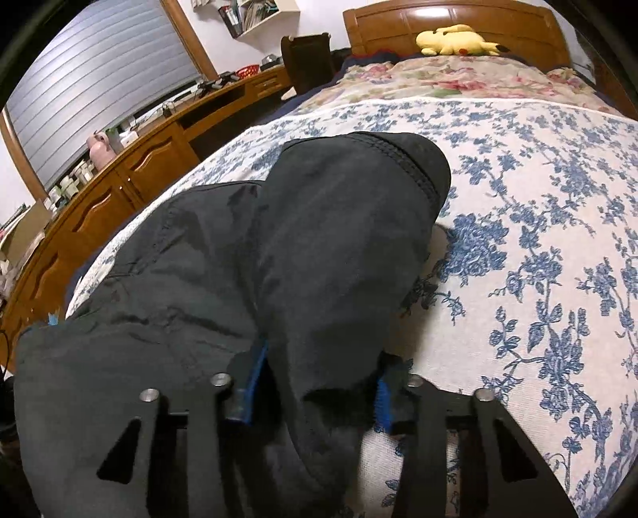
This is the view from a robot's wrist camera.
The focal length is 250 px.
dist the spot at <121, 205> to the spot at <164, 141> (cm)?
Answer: 35.1 centimeters
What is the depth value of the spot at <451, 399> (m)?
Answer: Approximately 0.067 meters.
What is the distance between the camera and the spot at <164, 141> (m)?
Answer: Approximately 0.851 meters.
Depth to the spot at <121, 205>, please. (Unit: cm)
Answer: Estimated at 76.7 centimeters.
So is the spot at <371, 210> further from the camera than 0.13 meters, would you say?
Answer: No.
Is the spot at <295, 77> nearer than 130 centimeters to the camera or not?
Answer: Yes.
